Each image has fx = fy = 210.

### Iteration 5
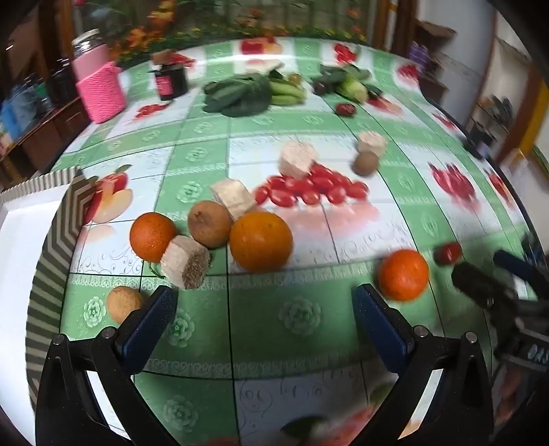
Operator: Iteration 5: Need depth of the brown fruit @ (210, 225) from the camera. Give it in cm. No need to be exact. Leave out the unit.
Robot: 11

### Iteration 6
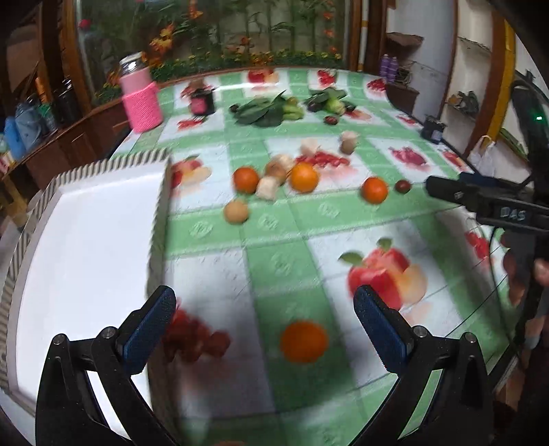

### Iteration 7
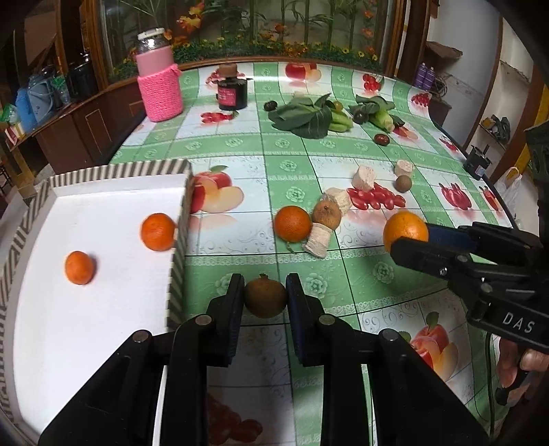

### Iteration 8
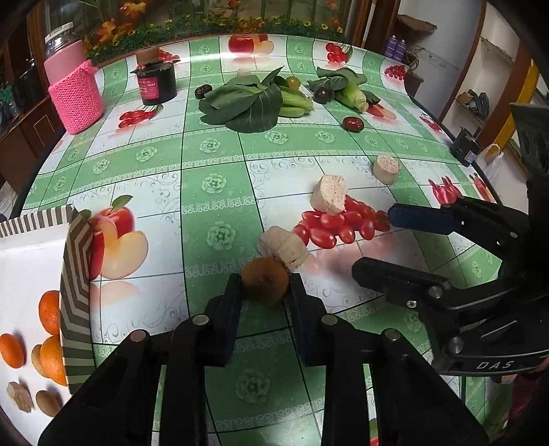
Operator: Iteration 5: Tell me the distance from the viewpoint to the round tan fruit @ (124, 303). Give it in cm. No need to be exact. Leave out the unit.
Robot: 9

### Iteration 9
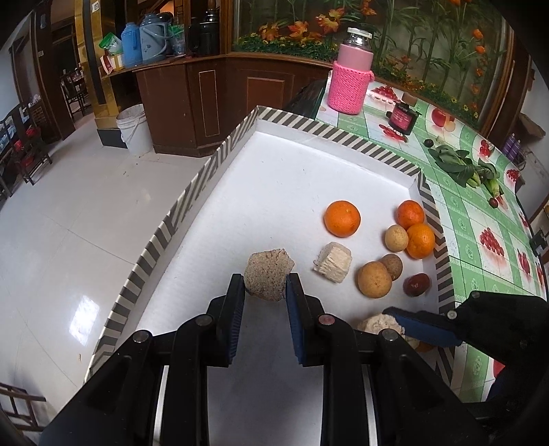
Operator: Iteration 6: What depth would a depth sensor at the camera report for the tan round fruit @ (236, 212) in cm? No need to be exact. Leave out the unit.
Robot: 20
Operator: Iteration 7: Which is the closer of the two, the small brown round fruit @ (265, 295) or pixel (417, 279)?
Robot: small brown round fruit @ (265, 295)
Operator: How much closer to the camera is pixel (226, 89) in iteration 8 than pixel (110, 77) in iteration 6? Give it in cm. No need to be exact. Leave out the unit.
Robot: 57
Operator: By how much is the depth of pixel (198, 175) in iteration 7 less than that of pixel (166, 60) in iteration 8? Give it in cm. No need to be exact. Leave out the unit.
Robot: 5
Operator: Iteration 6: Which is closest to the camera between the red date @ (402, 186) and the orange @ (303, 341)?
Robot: orange
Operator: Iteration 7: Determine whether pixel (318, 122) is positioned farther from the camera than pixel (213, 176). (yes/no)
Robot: Yes.
